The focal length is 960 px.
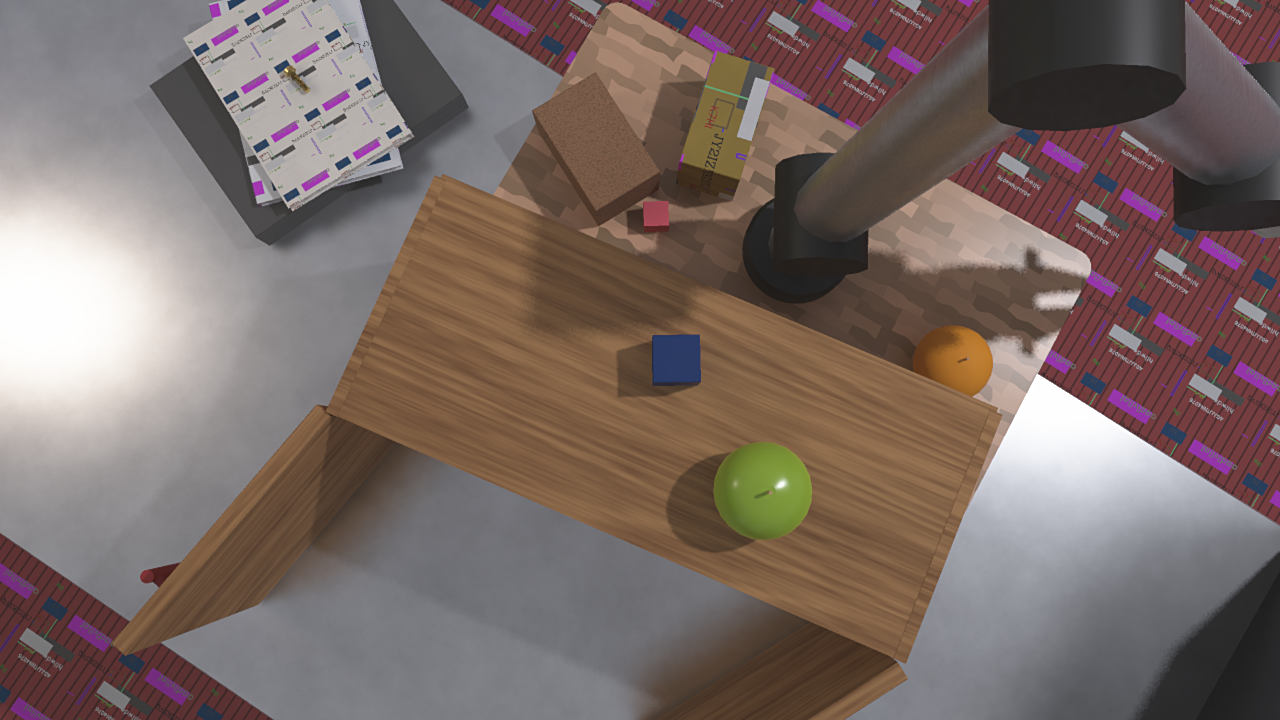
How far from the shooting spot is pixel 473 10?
166.0 centimetres

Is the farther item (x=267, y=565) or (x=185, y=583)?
(x=267, y=565)

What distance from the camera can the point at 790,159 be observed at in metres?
0.829

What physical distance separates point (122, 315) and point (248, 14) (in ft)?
1.087

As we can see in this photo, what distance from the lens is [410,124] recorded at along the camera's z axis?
96.7cm

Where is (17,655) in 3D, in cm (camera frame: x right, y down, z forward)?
(-100.3, 47.6, 154.7)

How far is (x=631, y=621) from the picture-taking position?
0.955 meters

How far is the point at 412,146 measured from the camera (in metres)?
1.003

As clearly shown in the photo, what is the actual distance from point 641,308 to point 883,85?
1.097 metres

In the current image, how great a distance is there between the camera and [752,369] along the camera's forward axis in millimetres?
726

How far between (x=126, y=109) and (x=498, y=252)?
0.541 meters

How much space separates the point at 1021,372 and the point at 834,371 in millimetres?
352

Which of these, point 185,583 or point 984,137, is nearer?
point 984,137

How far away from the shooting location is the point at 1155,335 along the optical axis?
1605 mm

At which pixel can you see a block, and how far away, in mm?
(676, 360), 692 mm

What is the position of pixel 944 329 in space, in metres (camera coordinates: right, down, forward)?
(0.296, -0.030, 0.934)

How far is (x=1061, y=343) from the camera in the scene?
160.3 centimetres

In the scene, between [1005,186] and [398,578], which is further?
[1005,186]
